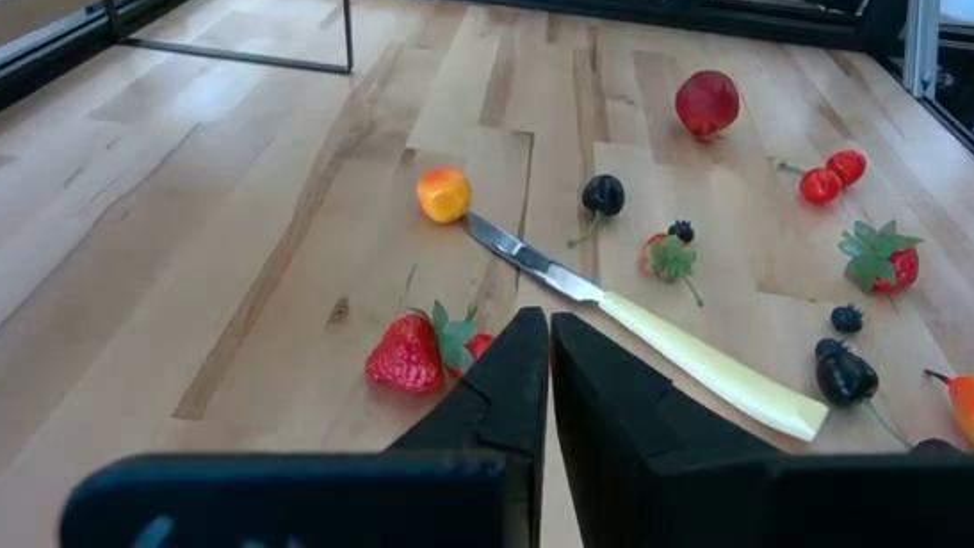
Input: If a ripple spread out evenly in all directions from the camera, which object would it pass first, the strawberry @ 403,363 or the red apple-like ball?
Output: the strawberry
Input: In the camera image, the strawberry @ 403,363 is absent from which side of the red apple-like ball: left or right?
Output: right
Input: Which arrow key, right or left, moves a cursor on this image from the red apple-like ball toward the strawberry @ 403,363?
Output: left
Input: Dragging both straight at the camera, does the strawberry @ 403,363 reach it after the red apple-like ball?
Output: no
